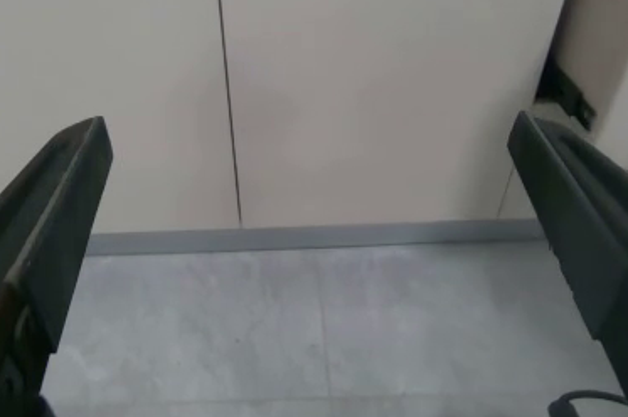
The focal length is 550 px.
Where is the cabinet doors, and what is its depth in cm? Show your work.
Location: (241, 15)
Edges: (224, 36), (549, 36)
Size in pixels = 549 − 224 = 325 px
Actual size ≈ 40.9 cm
Distance = focal length × actual size ÷ size in pixels = 550 × 40.9 ÷ 325 = 69.2 cm
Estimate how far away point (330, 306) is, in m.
0.90
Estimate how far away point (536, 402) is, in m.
0.76
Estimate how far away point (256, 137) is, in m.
0.77
